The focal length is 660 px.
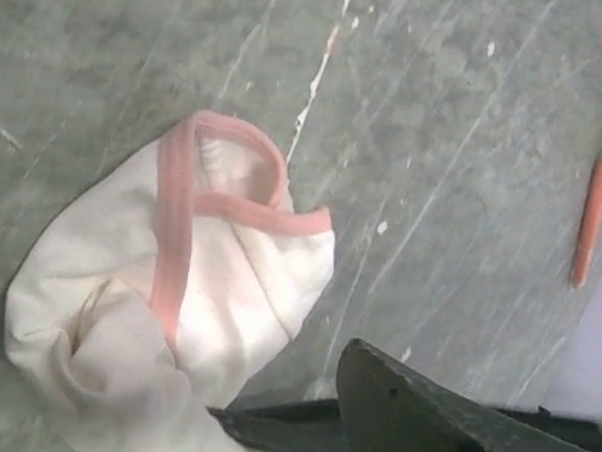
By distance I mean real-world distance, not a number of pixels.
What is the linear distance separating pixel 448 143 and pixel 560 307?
0.37m

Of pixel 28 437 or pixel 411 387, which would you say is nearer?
pixel 411 387

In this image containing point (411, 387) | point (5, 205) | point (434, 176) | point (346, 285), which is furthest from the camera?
point (434, 176)

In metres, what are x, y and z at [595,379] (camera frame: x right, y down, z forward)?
(0.313, 0.169, 0.770)

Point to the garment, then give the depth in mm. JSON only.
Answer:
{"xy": [185, 285], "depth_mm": 181}

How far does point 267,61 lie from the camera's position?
19.7 cm

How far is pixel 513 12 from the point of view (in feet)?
1.06

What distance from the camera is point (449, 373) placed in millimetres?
446

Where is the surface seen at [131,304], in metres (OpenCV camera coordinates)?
(-0.043, 0.020, 0.162)

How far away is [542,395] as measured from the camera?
725 mm

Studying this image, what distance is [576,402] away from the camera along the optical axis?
77.5 centimetres

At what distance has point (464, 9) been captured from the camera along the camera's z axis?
28.3 cm

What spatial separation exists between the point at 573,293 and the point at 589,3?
326mm

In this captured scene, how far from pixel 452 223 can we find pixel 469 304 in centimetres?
8.7

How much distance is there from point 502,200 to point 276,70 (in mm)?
237

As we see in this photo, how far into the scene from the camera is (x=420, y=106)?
28.2cm

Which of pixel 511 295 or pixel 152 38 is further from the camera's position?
pixel 511 295

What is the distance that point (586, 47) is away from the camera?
420mm
